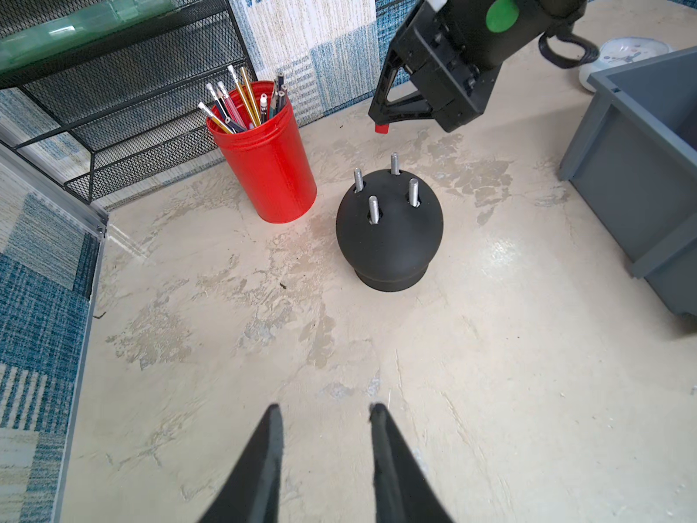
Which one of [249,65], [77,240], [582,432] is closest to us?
[582,432]

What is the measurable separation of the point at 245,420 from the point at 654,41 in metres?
0.75

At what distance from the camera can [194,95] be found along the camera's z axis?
1.566 feet

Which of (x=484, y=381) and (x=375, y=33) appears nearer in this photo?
(x=484, y=381)

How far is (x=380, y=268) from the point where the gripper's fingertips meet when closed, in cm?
21.1

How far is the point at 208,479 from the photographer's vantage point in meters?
0.29

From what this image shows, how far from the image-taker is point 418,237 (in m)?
0.28

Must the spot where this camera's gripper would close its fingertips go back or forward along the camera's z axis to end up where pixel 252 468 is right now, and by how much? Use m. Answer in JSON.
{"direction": "back", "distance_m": 0.029}

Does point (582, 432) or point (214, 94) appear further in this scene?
point (214, 94)

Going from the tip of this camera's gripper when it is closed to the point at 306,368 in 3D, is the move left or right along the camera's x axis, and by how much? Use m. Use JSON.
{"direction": "left", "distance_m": 0.043}

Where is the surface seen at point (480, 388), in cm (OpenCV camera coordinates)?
(12.6, 11.4, 29.6)

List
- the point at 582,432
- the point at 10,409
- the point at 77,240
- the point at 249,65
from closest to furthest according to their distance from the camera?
the point at 582,432 → the point at 10,409 → the point at 249,65 → the point at 77,240

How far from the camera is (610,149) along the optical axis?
0.33 m

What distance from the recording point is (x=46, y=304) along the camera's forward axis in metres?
0.41

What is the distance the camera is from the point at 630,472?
0.25 m

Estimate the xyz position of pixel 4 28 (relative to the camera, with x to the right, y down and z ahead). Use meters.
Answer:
(-0.446, -0.283, 0.339)

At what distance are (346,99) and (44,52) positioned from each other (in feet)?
1.50

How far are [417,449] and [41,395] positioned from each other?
47.9cm

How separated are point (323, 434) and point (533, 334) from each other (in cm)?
23.2

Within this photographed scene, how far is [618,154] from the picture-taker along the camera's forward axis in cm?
32.1

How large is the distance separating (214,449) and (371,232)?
10.45 inches

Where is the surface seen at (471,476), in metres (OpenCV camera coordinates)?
(0.104, 0.172, 0.263)

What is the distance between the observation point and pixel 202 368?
1.133 feet

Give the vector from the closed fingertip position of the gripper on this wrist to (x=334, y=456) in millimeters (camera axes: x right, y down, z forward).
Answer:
(-8, 126, 188)

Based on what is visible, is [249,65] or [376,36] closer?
[249,65]

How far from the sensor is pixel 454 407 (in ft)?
0.95

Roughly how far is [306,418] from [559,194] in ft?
1.31
